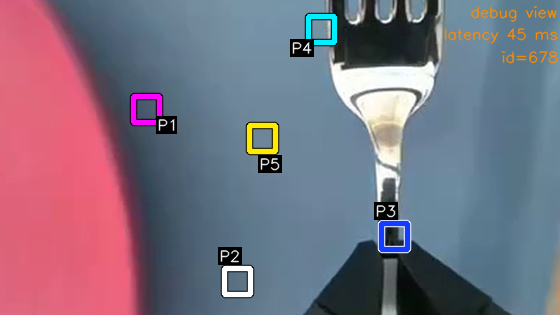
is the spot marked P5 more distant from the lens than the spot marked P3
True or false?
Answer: True
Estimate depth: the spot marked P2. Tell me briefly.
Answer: Estimated at 15.2 cm.
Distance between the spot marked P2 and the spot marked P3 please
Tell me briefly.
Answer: Estimated: 7.1 cm.
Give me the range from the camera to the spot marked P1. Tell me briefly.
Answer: It's roughly 15.5 cm from the lens.
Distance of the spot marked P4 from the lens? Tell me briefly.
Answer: That's 13.7 cm.
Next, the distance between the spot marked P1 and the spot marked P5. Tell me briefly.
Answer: Around 3.9 cm, point to point.
